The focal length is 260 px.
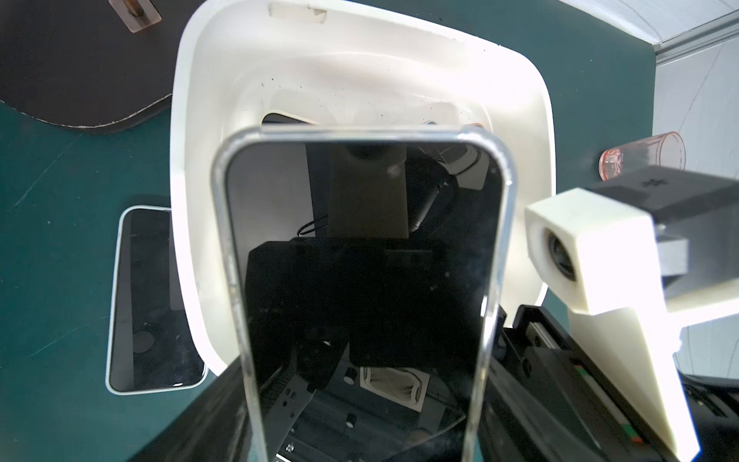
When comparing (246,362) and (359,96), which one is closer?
(246,362)

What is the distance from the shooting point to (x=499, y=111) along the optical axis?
31.9 cm

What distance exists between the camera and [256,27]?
0.199 m

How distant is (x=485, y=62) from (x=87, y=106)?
0.348 m

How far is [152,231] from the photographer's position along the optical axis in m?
0.222

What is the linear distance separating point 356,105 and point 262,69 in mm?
97

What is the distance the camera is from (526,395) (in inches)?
2.84

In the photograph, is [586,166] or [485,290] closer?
[485,290]

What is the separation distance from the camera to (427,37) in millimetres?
233

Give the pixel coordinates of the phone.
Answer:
(360, 280)

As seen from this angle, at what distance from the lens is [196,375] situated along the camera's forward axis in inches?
9.38

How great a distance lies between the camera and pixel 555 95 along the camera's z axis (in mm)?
400

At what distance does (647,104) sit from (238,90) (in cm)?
70.7

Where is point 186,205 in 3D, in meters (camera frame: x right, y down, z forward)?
(-0.117, -0.011, 0.169)

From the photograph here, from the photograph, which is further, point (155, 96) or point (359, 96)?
point (359, 96)

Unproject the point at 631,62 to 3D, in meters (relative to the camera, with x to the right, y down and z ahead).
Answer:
(0.485, -0.274, 0.469)

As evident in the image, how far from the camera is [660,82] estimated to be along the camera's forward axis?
49.9 cm

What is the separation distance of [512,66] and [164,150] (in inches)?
13.56
